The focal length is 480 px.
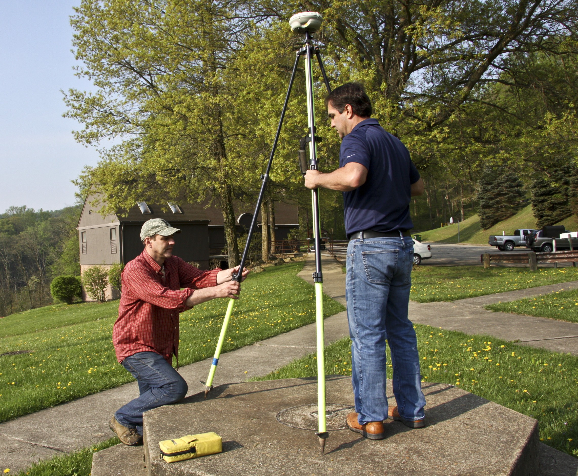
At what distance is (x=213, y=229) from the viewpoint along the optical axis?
4119 centimetres

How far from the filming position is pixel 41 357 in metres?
7.92

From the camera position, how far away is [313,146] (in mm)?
3088

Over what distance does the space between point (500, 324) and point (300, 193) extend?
27503 mm

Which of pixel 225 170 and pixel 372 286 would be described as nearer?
pixel 372 286

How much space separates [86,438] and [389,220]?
3.07 metres

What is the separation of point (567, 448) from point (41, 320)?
74.2ft

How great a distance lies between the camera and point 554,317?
24.7ft

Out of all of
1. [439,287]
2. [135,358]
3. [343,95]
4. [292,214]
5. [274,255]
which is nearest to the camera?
[343,95]

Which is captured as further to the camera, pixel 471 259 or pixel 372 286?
pixel 471 259

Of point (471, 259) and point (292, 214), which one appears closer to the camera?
point (471, 259)

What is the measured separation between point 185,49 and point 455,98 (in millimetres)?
10824

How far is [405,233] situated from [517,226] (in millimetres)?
49285

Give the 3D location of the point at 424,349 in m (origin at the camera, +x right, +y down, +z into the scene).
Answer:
(1.68, 1.38, 5.95)

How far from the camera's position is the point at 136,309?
3.63 metres

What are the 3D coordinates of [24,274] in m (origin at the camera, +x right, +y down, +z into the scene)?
(-38.39, 5.28, 69.88)

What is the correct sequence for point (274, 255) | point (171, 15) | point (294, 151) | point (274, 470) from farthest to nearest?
point (274, 255), point (171, 15), point (294, 151), point (274, 470)

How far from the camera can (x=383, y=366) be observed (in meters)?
2.81

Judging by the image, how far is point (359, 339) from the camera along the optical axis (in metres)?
2.84

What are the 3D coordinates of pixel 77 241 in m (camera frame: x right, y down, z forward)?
(-28.07, 0.42, 63.88)

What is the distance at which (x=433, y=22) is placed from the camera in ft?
44.5

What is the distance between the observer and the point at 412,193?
325 centimetres

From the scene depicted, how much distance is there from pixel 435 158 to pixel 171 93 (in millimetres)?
10868
